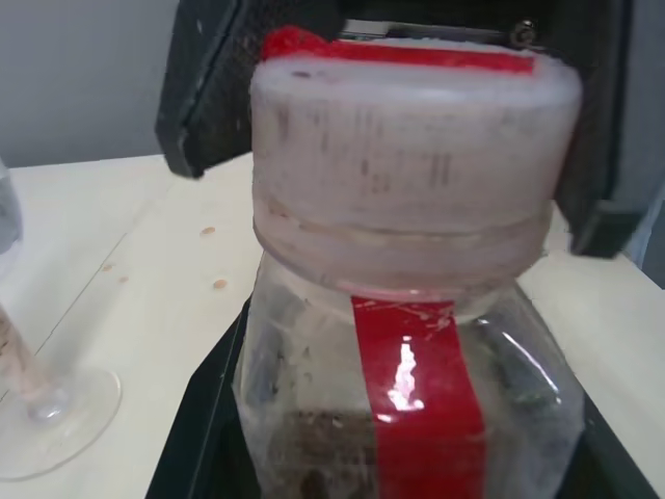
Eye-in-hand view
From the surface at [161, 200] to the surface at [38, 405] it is 0.257 meters.
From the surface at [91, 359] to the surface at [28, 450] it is 0.060 meters.
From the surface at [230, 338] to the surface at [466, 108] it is 0.052 meters.
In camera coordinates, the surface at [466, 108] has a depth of 0.054 meters.
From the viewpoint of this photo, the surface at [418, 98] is 0.054 meters away.
